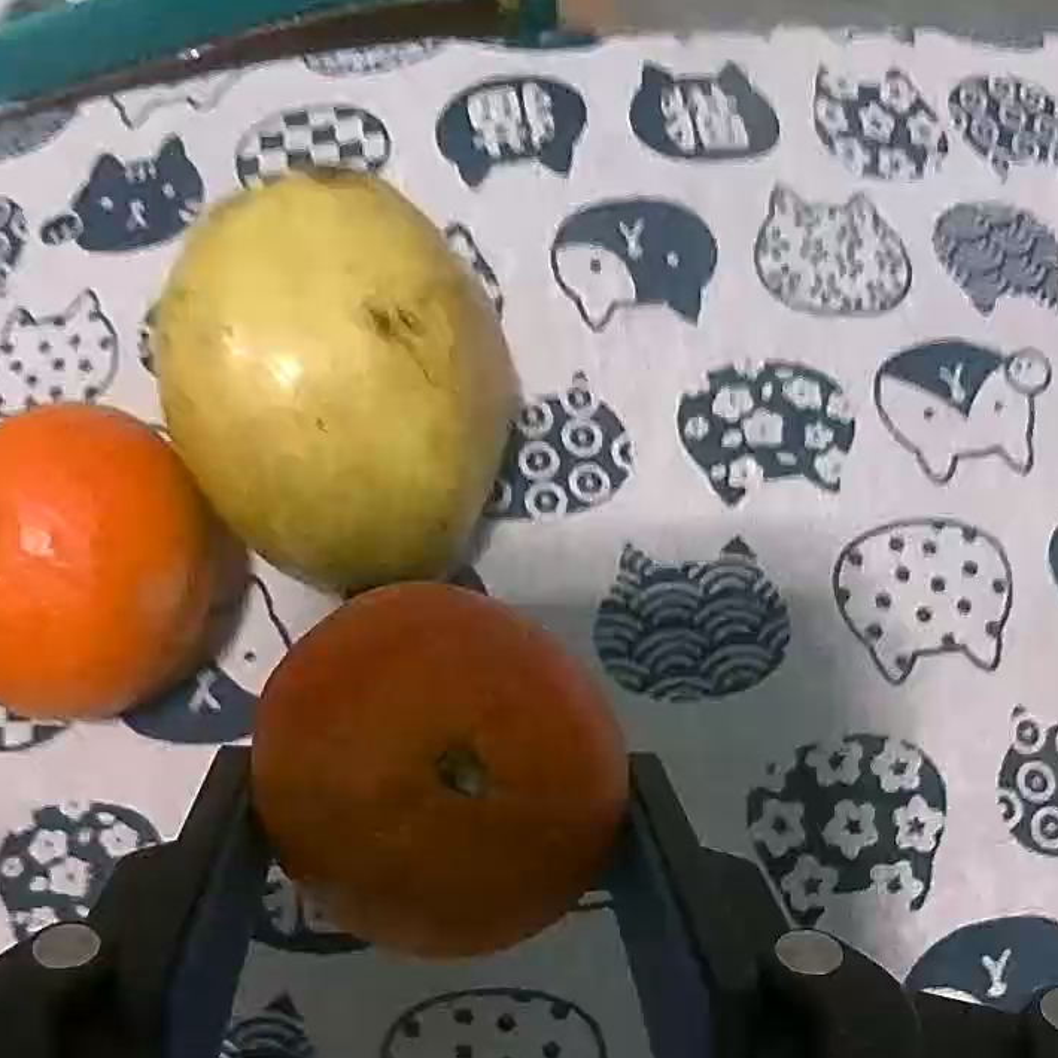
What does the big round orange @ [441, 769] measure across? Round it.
4 centimetres.
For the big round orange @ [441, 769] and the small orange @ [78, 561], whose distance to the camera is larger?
The small orange.
